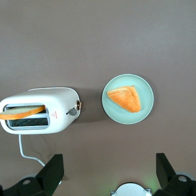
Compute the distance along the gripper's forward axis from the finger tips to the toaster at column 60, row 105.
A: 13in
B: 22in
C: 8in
A
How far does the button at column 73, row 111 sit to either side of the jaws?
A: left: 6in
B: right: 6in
A
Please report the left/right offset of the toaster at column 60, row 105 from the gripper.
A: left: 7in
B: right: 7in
A
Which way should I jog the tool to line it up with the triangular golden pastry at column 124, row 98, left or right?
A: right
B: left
A
